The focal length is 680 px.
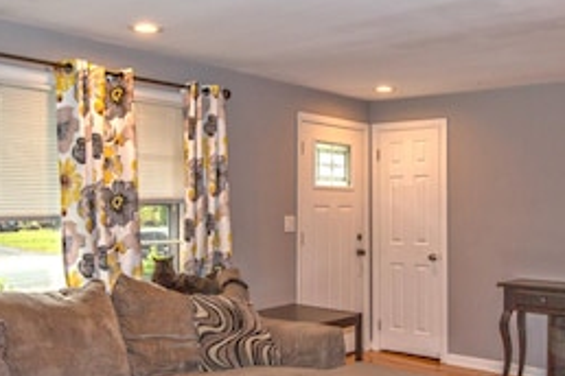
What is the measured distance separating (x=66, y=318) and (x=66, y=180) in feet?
2.81

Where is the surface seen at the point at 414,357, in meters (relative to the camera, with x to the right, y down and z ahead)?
(1.16, 1.50, 6.01)

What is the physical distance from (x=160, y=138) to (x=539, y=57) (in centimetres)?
250

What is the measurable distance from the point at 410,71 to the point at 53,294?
9.34ft

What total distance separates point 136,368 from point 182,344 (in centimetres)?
28

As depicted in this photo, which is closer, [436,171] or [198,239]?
[198,239]

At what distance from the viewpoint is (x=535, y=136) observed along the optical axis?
543 centimetres

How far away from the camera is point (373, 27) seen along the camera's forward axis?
3682mm

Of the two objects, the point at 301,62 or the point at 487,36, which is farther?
the point at 301,62

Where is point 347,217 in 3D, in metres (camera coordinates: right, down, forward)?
(0.56, 0.26, 6.03)

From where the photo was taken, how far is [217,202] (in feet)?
15.1

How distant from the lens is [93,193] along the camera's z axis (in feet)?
12.7

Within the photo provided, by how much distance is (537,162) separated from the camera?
541 centimetres

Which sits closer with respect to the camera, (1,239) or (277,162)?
(1,239)

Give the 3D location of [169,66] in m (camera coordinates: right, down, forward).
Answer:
(-0.75, -0.80, 4.50)

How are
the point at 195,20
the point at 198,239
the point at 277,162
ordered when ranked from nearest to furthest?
the point at 195,20, the point at 198,239, the point at 277,162

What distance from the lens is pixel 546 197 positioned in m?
5.37

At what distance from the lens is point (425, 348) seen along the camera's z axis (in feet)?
19.6

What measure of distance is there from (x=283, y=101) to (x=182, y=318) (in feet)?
7.28

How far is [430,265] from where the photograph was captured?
594cm

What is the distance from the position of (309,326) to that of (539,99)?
2.83 meters

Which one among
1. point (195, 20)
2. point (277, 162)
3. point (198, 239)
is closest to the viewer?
point (195, 20)

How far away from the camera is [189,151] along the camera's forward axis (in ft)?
14.7
